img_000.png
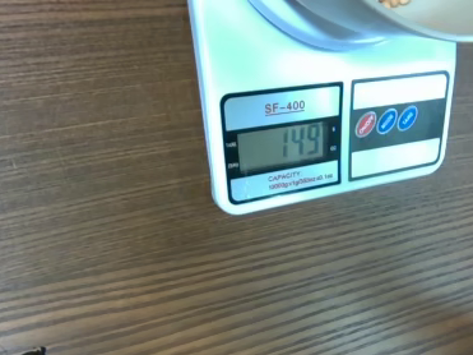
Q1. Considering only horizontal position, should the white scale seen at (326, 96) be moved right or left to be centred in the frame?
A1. left

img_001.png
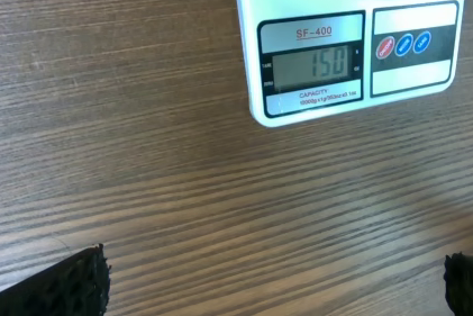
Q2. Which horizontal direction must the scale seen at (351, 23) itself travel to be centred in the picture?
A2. left

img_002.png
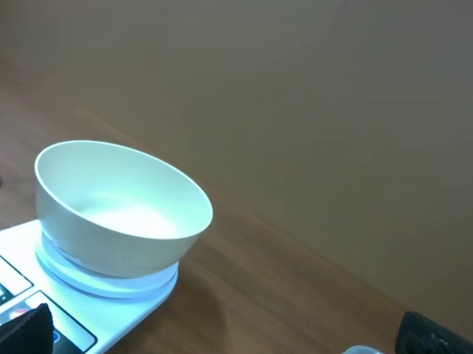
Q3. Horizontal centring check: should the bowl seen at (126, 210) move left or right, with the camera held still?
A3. right

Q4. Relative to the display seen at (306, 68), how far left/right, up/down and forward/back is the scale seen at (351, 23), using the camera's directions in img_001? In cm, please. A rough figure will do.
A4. right by 3 centimeters, then up by 3 centimeters, then forward by 0 centimeters

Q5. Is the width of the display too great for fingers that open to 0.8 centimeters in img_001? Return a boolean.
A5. true

